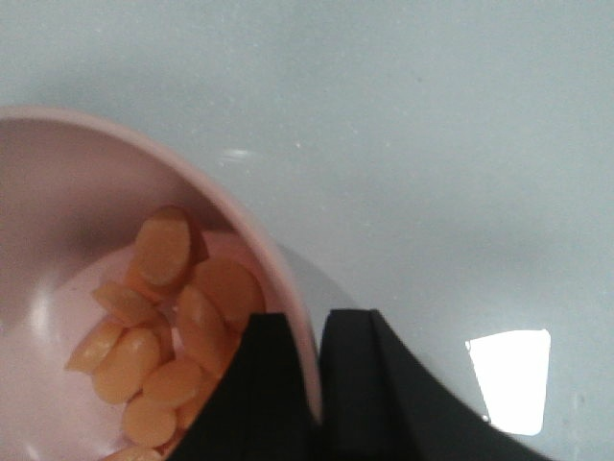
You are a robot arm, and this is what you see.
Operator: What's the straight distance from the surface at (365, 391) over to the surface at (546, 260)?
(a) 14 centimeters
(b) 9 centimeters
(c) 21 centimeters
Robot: b
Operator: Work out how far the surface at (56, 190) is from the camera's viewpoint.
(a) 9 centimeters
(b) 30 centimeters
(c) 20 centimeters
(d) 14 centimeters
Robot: d
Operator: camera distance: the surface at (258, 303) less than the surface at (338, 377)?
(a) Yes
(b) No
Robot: b
